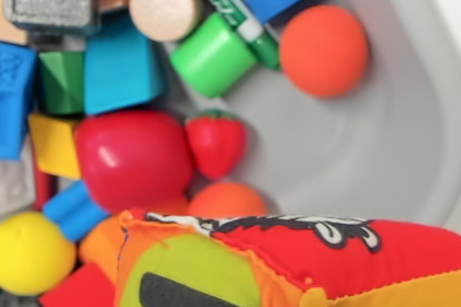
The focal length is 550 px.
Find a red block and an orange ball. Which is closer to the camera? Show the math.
Red block: at (79, 303), depth ≈ 42.3 cm
Orange ball: at (323, 42), depth ≈ 36.1 cm
Depths: 36.1 < 42.3
Answer: orange ball
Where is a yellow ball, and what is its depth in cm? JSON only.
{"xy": [27, 256], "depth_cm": 40.5}
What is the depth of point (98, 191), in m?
0.372
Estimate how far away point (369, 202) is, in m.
0.405
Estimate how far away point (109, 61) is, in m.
0.385
